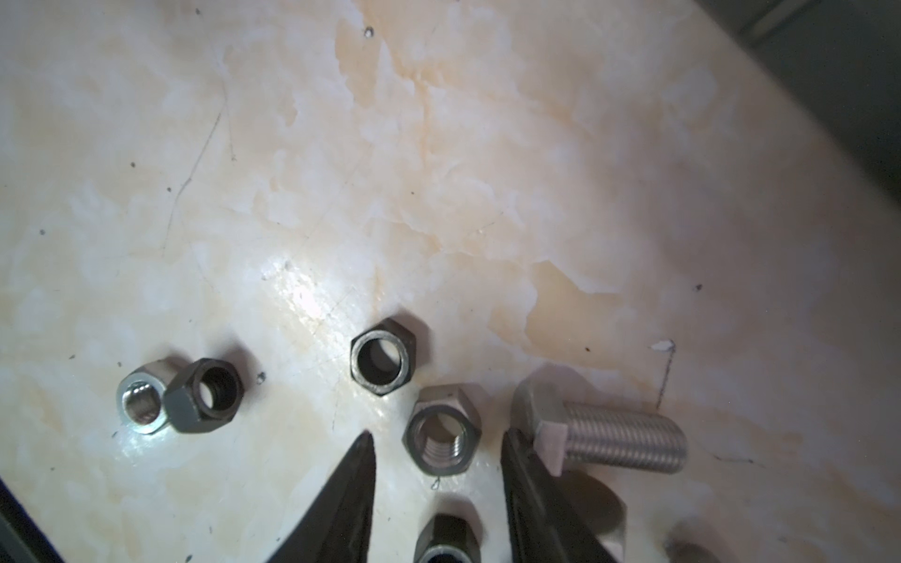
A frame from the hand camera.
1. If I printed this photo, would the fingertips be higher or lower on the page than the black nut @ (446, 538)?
In the photo, the fingertips appear higher than the black nut @ (446, 538).
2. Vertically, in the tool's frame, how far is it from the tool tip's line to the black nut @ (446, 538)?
In the tool frame, the up-or-down offset from the tool line to the black nut @ (446, 538) is 3.6 cm down.
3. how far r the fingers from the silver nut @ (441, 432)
The straight-line distance between the gripper tips and the silver nut @ (441, 432) is 1.8 cm.
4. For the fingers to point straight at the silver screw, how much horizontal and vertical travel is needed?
Getting the TCP in line with the silver screw takes 5.4 cm to the right and 0.2 cm up.
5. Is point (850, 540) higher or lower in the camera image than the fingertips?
Point (850, 540) is lower in the camera image.
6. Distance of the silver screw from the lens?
The photo places the silver screw at a depth of 9.5 cm.
